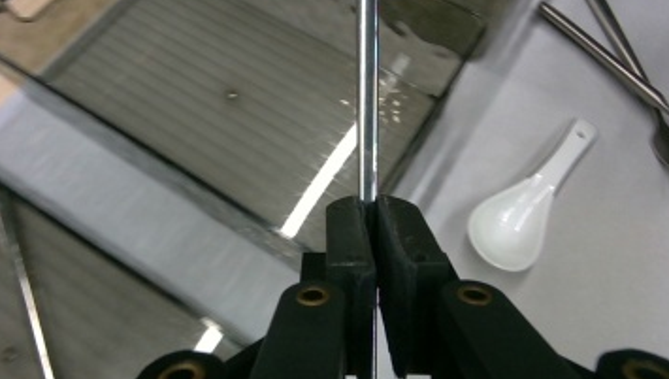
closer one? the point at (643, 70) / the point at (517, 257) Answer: point at (517, 257)
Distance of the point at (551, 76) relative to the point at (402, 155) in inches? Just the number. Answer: 5.0
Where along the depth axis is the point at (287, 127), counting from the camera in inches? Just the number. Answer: 10.8
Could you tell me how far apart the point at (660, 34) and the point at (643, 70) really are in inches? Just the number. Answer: 1.8
